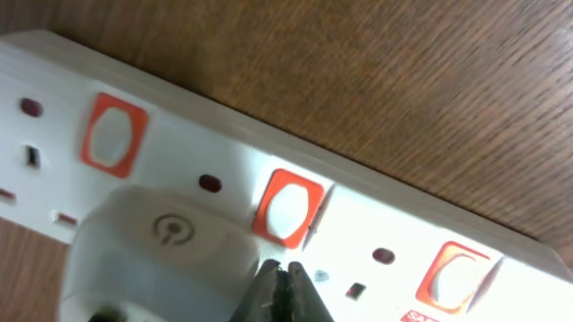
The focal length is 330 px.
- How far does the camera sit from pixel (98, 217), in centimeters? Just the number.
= 8.1
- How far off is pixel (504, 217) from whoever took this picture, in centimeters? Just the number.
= 11.3
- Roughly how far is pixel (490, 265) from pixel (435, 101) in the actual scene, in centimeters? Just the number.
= 5.1
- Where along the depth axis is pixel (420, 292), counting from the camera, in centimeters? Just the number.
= 10.3
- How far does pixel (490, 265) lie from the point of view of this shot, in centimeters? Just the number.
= 9.7
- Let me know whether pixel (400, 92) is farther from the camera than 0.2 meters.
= Nope.
